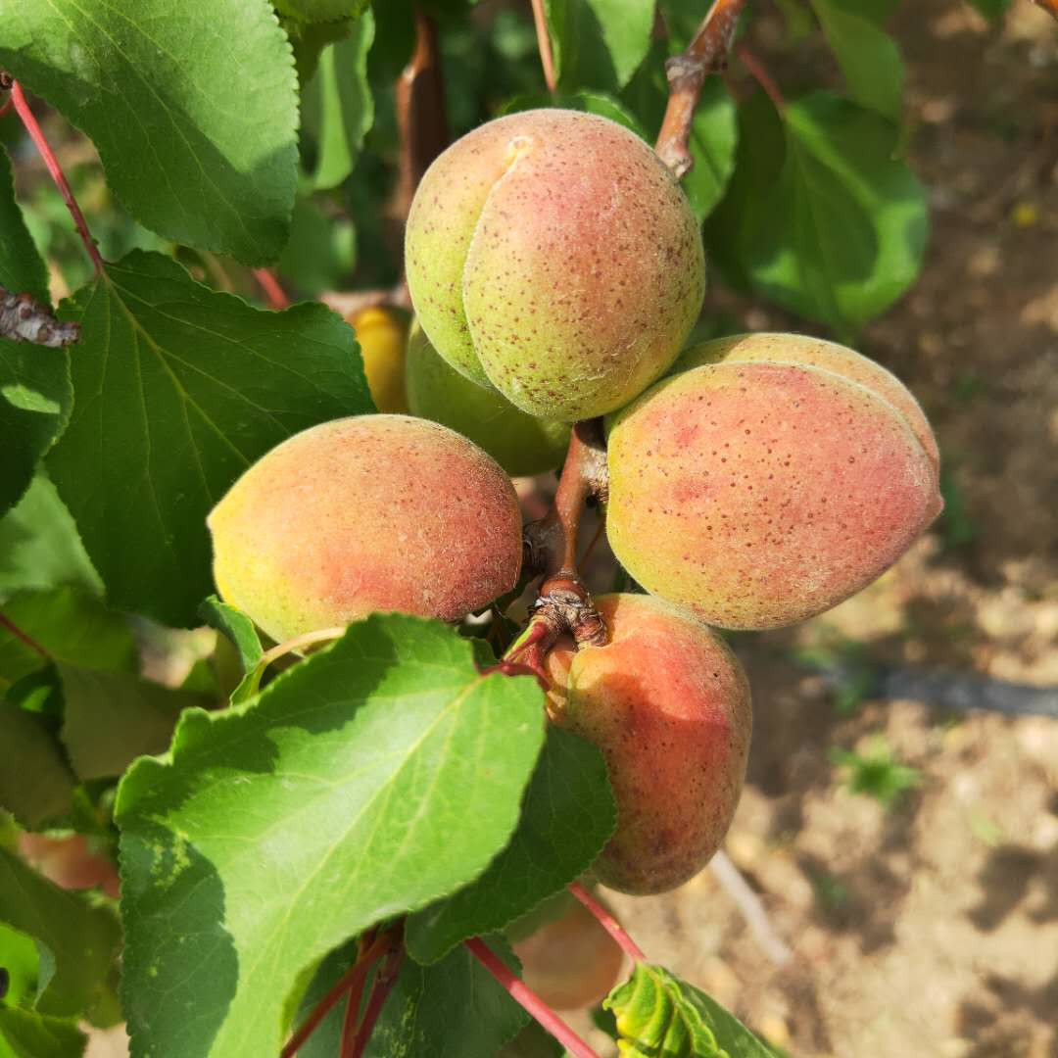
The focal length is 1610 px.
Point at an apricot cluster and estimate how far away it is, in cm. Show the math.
Location: (679, 438)
Endpoints: (409, 221), (748, 745)
Apparent span = √((748 − 409)² + (745 − 221)²) = 624 px
Physical span ≈ 8.6 cm
Depth = focal length × physical span / apparent span = 1610 × 8.6 / 624 = 22.2 cm
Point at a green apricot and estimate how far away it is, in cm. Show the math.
Location: (481, 413)
Endpoints: (408, 365), (559, 464)
Apparent span = √((559 − 408)² + (464 − 365)²) = 181 px
Physical span ≈ 2.9 cm
Depth = focal length × physical span / apparent span = 1610 × 2.9 / 181 = 25.8 cm
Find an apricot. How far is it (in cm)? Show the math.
Location: (765, 490)
Endpoints: (609, 500), (937, 480)
Apparent span = √((937 − 609)² + (500 − 480)²) = 329 px
Physical span ≈ 4.5 cm
Depth = focal length × physical span / apparent span = 1610 × 4.5 / 329 = 22.0 cm
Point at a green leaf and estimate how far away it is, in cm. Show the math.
Location: (184, 420)
Endpoints: (108, 595), (245, 303)
Apparent span = √((245 − 108)² + (595 − 303)²) = 323 px
Physical span ≈ 4.9 cm
Depth = focal length × physical span / apparent span = 1610 × 4.9 / 323 = 24.4 cm
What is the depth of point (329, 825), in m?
0.20
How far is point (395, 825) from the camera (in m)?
0.20
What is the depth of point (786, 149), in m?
0.33
